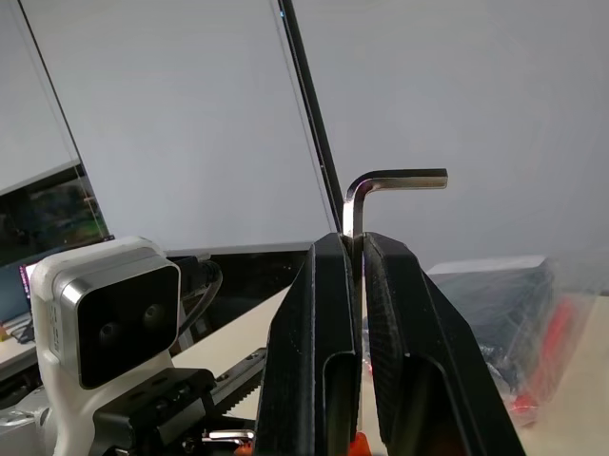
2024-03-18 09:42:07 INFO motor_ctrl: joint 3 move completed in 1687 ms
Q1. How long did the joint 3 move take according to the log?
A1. The joint 3 move took 1687 ms.

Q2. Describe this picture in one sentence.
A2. Two black gripper fingers hold an L-shaped metal tool upright above a light tabletop, with a white and silver camera-like device on the left and a clear plastic bag on the right.

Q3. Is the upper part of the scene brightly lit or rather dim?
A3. Rather dim

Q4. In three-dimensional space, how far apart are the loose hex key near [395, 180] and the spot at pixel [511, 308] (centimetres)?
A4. 36.8cm

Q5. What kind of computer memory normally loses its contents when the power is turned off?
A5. RAM

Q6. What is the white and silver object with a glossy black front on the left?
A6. A camera or sensor

